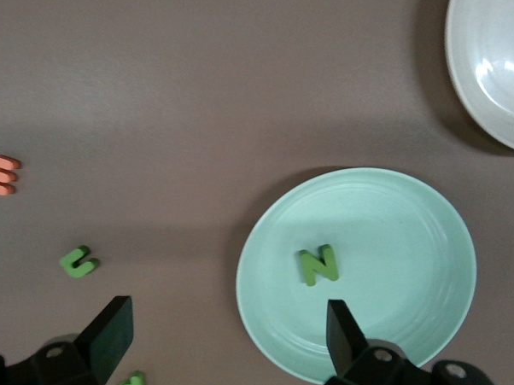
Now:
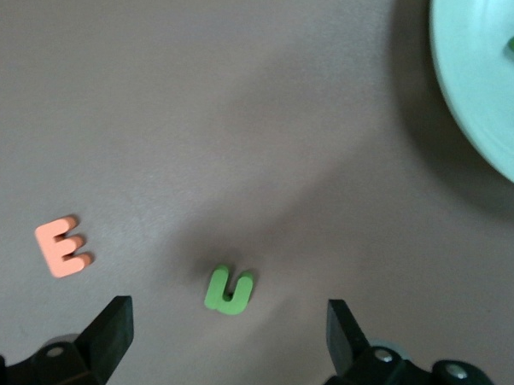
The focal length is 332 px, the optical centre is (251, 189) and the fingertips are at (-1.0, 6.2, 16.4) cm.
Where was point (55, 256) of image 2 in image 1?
out of view
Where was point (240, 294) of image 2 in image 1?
[83, 268]
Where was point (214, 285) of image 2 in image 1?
[71, 255]
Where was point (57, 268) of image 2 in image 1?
out of view
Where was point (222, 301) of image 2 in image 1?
[69, 266]
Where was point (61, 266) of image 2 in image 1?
out of view
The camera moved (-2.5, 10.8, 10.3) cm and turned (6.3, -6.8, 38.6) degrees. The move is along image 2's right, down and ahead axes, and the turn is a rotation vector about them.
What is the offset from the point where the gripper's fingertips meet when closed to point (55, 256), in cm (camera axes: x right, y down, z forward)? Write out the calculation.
Same point in image 1: out of view, so can't triangulate
Depth by eye ≈ 18.6 cm
Right of the camera = (x − centre x) × depth ÷ focal length = (55 − 251) × 18.6 ÷ 332 = -11.0 cm
Down from the camera = (y − centre y) × depth ÷ focal length = (256 − 189) × 18.6 ÷ 332 = 3.8 cm
From the fingertips = (right, down, depth) − fingertips = (-11.0, 3.8, 18.6) − (-1.0, 6.2, 16.4) = (-10.0, -2.4, 2.2) cm
Between the fingers? no
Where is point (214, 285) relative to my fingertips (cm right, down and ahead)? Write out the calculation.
Same point in image 1: (71, 255)
Lens distortion: small
Without the rotation = (71, 255) rotated by (-6.3, 6.8, -38.6) degrees = (200, 374)
Disparity in y = 374 − 285 = 89 px
Pixels from centre = 374 − 189 = 185 px
Depth = (focal length × move down − pixels from centre × move ahead) ÷ disparity = (332 × 10.8 − 185 × 10.3) ÷ 89 = (3585.6 − 1905.5) ÷ 89 = 1680.1 ÷ 89 = 18.9 cm
Right of the camera = (x − centre x) × depth ÷ focal length = (214 − 251) × 18.9 ÷ 332 = -2.1 cm
Down from the camera = (y − centre y) × depth ÷ focal length = (285 − 189) × 18.9 ÷ 332 = 5.5 cm
From the fingertips = (right, down, depth) − fingertips = (-2.1, 5.5, 18.9) − (-1.0, 6.2, 16.4) = (-1.1, -0.7, 2.5) cm
Between the fingers? no
